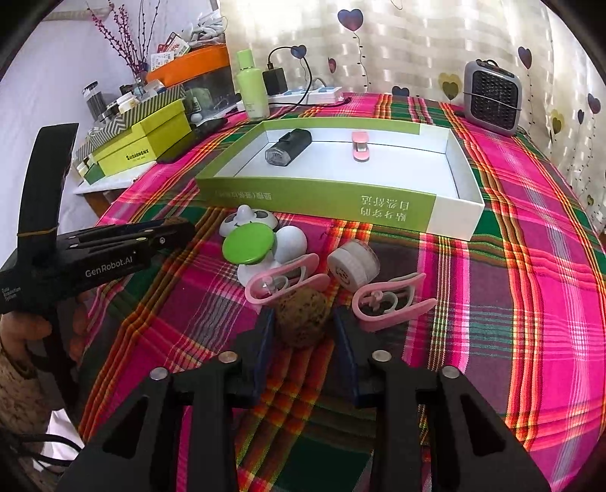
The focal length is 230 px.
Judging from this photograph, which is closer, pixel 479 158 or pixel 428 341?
pixel 428 341

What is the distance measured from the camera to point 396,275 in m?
0.14

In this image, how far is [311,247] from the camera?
0.542ft

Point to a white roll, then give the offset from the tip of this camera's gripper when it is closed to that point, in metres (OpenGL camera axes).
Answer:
(354,265), offset (0.027, 0.030, 0.008)

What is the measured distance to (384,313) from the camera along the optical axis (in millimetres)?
113

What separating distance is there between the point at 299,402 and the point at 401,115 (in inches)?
16.78

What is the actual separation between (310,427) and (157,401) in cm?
7.4

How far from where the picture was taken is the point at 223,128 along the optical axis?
410 mm

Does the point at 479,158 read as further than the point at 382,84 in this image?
No

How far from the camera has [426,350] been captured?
4.12 inches

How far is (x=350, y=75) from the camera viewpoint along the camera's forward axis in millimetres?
457

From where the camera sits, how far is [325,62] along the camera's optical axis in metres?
0.46

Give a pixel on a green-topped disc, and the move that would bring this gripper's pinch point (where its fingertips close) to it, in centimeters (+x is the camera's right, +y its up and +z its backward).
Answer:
(248,242), offset (-3.3, 4.3, -0.9)

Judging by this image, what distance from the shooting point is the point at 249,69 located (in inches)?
12.72

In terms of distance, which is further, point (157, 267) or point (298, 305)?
point (157, 267)

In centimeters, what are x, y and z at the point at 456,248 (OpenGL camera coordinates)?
(11.1, 0.4, -14.0)

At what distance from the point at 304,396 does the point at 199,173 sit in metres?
0.20

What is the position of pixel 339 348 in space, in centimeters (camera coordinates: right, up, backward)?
(1.7, -4.1, -9.4)

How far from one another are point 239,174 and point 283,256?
0.15 metres
